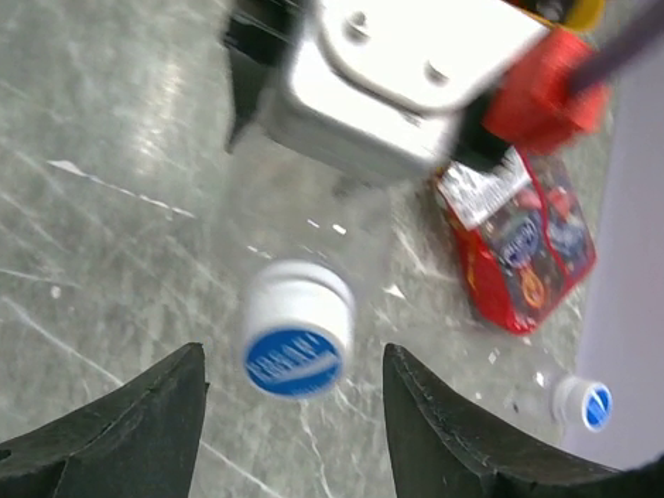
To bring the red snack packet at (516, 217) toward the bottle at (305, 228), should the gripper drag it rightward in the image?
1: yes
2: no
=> 2
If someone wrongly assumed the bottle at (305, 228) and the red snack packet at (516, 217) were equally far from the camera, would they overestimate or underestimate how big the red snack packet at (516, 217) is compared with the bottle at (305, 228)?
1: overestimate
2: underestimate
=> 2
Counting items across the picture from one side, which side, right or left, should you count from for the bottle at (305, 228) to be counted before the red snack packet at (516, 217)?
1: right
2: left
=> 2
